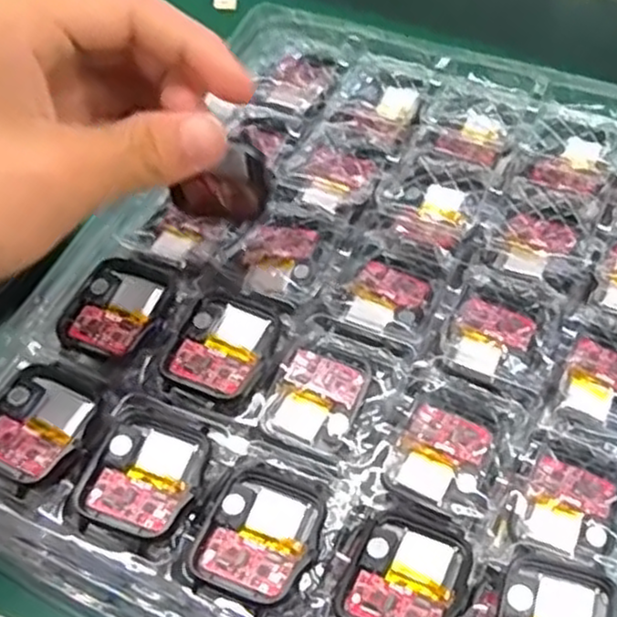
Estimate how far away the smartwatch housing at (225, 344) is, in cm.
27.2
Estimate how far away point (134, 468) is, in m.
0.24
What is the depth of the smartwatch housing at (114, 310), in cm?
28.4
